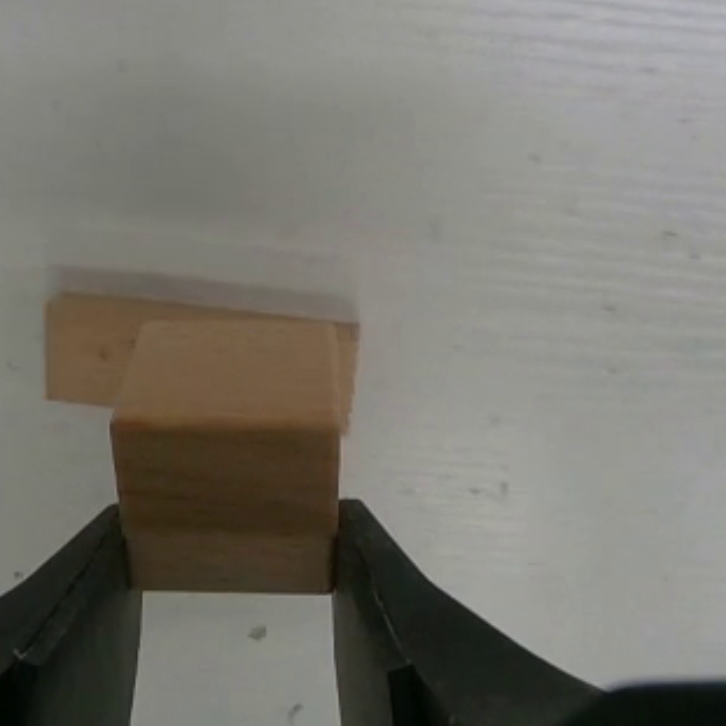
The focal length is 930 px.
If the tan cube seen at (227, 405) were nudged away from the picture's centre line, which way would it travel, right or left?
left

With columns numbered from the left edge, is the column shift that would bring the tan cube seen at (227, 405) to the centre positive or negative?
positive

